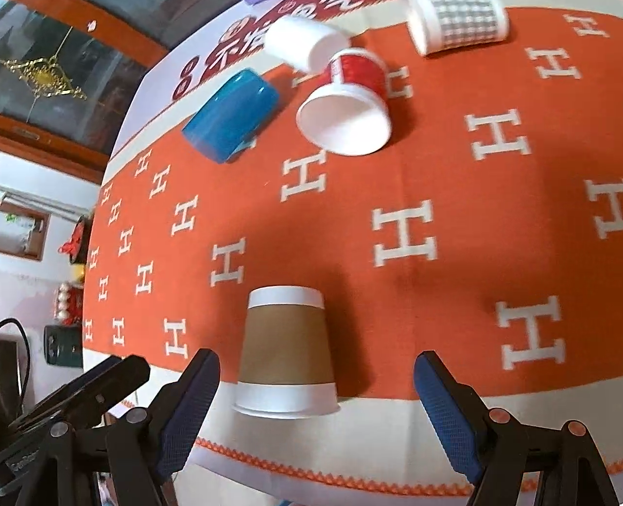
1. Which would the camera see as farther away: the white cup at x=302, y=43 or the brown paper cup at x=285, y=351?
The white cup is further.
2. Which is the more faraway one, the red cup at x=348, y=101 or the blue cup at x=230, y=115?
The blue cup, it's more distant.
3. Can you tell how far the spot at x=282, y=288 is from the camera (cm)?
Close to 19.7 centimetres.
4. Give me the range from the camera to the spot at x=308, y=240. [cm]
Close to 25.5 centimetres.
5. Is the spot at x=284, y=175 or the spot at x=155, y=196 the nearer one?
That's the spot at x=284, y=175.
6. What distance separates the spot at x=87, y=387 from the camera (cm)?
11.9 centimetres from the camera.
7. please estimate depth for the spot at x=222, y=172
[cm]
The depth is 33.7 centimetres.
